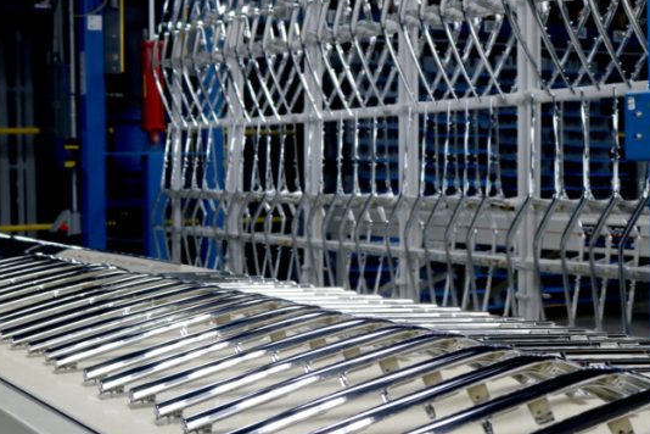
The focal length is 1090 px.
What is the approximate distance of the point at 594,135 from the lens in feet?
25.4

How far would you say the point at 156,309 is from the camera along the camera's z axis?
6.72ft

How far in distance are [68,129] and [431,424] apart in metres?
6.63

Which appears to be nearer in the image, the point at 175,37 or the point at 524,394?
the point at 524,394

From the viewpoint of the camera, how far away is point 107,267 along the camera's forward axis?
2802mm

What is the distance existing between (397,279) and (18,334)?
12.6ft

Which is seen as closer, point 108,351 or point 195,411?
point 195,411

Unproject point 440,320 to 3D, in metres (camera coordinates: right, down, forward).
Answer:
(0.20, 0.18, 1.89)

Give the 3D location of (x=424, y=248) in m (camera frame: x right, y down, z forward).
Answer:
(0.47, 0.15, 5.19)

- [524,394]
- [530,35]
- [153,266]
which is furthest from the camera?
[530,35]

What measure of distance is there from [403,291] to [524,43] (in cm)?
156

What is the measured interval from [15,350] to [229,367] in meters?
0.44

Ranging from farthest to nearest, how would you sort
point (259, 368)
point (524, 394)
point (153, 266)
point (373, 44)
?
1. point (373, 44)
2. point (153, 266)
3. point (259, 368)
4. point (524, 394)

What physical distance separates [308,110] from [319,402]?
484 centimetres

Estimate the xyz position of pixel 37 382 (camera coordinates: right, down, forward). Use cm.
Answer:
(-40, 23, 155)

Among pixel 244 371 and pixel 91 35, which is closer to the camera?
pixel 244 371

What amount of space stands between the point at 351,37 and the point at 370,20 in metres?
0.16

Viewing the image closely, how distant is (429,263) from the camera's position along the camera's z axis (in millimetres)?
5235

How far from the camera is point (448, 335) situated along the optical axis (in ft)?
5.12

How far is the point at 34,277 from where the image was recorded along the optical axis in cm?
264

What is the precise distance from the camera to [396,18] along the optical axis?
5.27 metres

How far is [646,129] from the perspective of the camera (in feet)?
10.3

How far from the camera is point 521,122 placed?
4.53 meters
